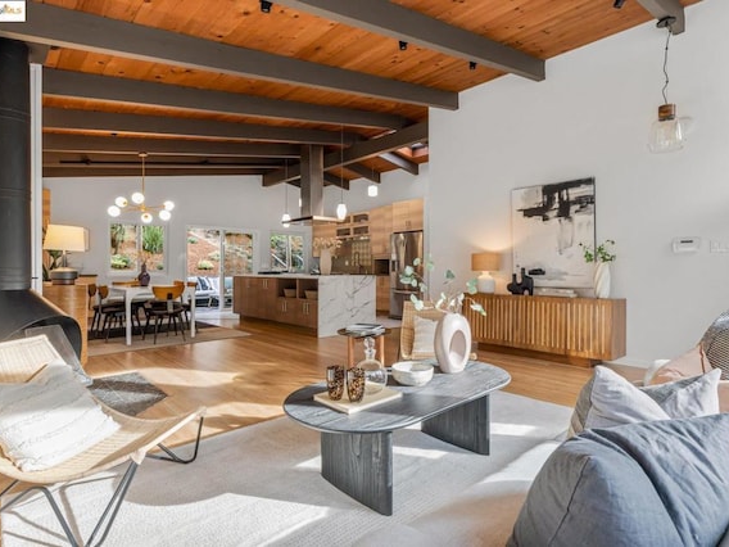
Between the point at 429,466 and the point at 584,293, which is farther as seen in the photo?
the point at 584,293

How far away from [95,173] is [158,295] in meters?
4.12

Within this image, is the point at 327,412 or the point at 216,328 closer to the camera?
the point at 327,412

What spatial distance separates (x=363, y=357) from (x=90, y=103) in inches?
177

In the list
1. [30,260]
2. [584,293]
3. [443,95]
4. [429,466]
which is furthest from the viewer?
[443,95]

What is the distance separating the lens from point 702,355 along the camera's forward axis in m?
2.00

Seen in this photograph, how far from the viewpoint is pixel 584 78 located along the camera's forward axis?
4818 mm

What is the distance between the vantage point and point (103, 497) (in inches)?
83.8

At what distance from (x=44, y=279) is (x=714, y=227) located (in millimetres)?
6653

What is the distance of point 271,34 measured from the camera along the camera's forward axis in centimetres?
415

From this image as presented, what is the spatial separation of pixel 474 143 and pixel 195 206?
6508 mm

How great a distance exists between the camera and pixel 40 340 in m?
2.35

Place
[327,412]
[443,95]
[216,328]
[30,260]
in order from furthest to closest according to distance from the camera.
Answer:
[216,328] → [443,95] → [30,260] → [327,412]

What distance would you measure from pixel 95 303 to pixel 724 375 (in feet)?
27.8

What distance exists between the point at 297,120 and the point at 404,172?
4021 millimetres

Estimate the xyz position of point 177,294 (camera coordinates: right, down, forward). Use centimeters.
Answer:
(-260, 29, 637)

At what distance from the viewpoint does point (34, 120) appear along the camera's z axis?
422 centimetres

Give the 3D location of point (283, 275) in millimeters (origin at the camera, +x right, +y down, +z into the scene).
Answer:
(-1430, 33, 8014)

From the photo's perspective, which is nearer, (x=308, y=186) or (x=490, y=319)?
(x=490, y=319)

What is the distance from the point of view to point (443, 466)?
242cm

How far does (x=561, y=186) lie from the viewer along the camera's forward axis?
16.4 feet

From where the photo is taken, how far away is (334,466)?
7.31 feet

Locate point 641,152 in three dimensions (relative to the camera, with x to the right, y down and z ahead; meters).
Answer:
(2.74, -1.20, 4.45)
